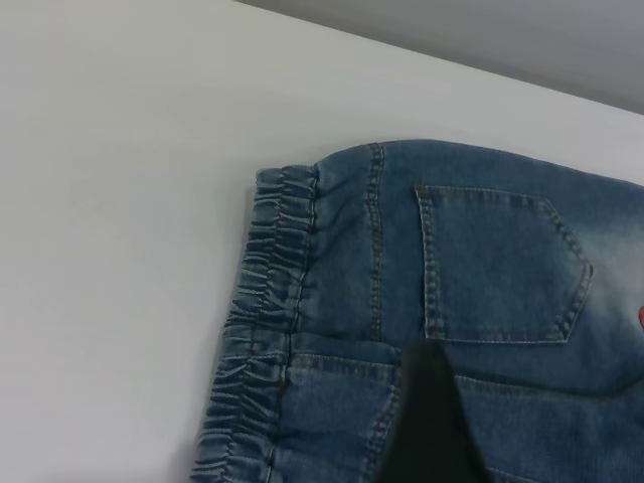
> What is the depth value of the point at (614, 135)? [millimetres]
570 millimetres
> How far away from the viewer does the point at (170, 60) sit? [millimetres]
462 millimetres
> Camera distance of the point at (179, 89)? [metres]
0.453 metres
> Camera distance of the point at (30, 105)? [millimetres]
413 millimetres
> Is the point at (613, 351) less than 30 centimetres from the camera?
no
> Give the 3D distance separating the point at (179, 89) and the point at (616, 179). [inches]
14.4 inches
